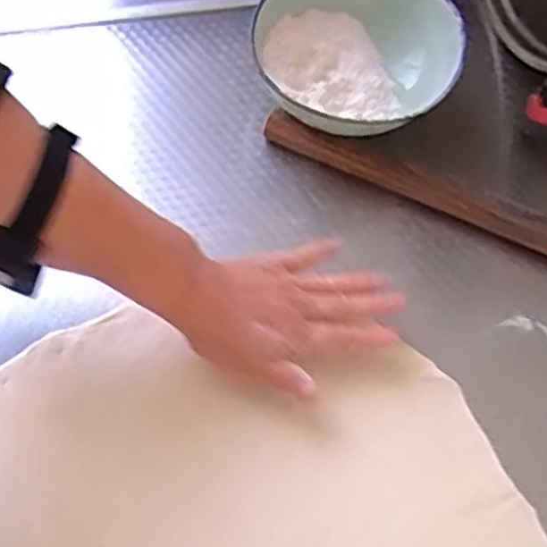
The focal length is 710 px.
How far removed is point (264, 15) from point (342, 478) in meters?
0.374

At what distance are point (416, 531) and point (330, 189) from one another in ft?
0.880

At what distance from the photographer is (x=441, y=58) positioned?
1.915ft

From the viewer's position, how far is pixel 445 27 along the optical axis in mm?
587

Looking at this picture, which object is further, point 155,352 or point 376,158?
point 376,158

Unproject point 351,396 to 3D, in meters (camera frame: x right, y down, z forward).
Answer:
(0.053, 0.086, 0.495)

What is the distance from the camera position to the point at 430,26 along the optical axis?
59.0 cm

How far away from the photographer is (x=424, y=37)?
593 millimetres

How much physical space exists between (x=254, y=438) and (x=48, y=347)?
6.45 inches

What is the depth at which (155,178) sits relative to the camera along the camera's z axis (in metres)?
0.589

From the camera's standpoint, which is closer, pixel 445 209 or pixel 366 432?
pixel 366 432

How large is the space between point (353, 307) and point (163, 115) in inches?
9.48

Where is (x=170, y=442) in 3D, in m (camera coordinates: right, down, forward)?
(-0.074, 0.122, 0.499)

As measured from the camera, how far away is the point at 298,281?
1.659ft

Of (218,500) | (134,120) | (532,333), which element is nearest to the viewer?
(218,500)

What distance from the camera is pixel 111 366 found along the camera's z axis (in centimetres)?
50.6

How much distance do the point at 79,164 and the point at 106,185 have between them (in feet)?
0.066

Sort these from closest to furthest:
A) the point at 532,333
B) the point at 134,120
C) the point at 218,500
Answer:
the point at 218,500
the point at 532,333
the point at 134,120

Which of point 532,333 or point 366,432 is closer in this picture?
point 366,432

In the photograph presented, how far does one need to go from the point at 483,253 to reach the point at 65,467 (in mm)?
352

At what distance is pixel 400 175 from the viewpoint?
576mm

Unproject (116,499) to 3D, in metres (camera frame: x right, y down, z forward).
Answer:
(-0.112, 0.162, 0.485)

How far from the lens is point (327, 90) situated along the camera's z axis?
60.1 cm
